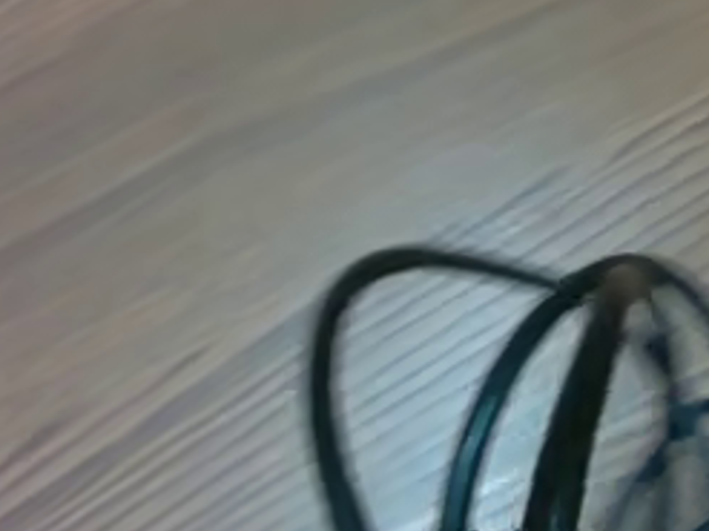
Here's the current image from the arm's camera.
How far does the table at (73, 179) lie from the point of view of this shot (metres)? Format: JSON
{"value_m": 0.511}

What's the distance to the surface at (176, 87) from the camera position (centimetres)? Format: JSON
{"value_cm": 51.3}

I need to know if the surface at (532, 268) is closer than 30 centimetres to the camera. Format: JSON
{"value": false}

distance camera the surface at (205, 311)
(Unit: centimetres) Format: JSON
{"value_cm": 47.8}

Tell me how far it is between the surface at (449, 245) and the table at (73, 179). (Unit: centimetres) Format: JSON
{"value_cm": 19.6}

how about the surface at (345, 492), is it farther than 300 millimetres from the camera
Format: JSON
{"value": true}

